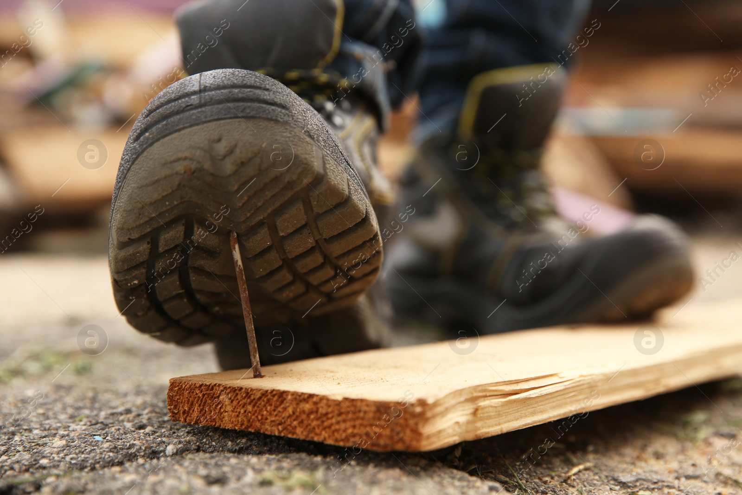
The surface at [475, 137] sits 54.6cm from the camera.
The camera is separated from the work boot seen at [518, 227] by 53.4cm.
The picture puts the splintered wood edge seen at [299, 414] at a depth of 33.3cm.
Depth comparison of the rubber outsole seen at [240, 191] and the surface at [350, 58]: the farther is the surface at [350, 58].
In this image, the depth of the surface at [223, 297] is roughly 36.0cm.
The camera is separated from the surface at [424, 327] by 61.0cm.
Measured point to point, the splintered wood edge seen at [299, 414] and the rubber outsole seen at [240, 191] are 9.3cm apart.
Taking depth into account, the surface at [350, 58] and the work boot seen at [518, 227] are 18.2cm apart.
